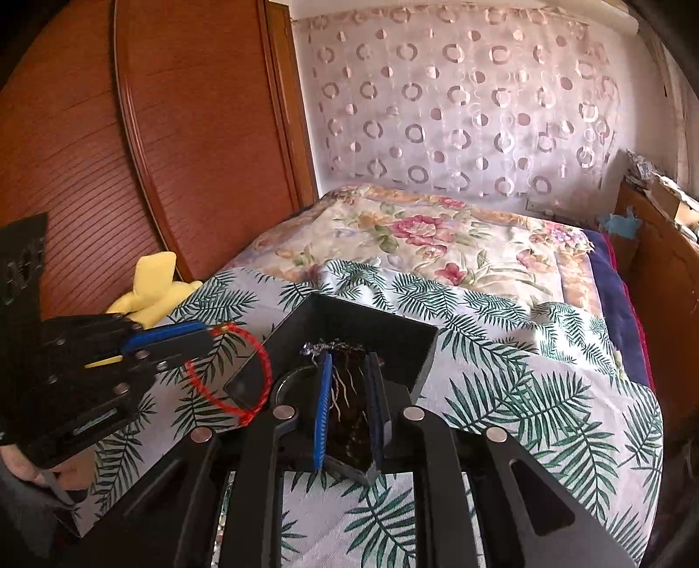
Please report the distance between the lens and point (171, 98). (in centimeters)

I'd estimate 56.9 cm.

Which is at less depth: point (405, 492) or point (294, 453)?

Point (294, 453) is closer.

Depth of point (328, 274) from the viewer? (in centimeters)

Estimated at 76.0 cm.

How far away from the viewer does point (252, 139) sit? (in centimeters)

Its depth is about 96.4 cm.

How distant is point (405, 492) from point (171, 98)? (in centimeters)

About 110.5 cm apart.

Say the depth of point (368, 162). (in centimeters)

The depth is 195.0 cm.

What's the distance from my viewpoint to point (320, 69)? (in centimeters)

Looks like 154.7 cm.

